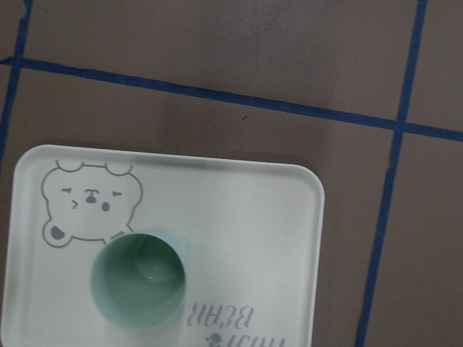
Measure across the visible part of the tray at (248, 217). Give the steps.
Real size ≈ 31.1 cm
Edge pixels: (8, 244), (317, 269)
Apparent size = √((317 - 8)² + (269 - 244)²) = 310 px
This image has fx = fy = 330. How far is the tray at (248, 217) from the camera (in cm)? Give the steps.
Distance from the camera = focal length × real size / apparent size = 330 × 31.1 / 310 = 33.1 cm
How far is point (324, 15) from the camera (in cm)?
34.4
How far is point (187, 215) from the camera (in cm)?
34.1
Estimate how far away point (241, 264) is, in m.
0.341
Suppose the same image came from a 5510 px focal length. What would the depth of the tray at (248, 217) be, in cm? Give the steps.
Distance from the camera = focal length × real size / apparent size = 5510 × 31.1 / 310 = 552.8 cm
